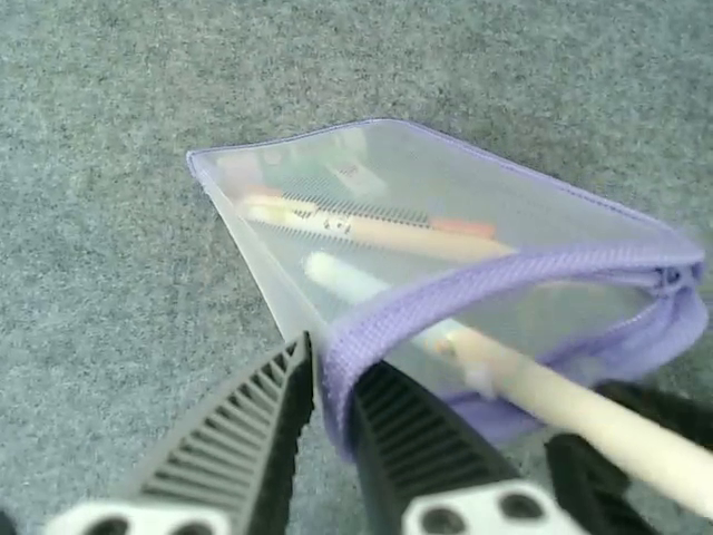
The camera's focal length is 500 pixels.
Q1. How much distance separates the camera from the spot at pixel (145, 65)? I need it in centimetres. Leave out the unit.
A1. 30.0

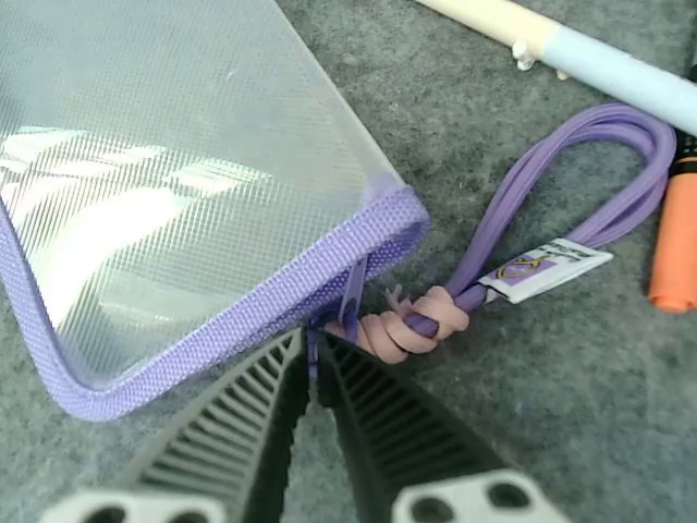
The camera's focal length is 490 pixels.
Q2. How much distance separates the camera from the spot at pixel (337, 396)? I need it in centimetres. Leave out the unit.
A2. 11.1

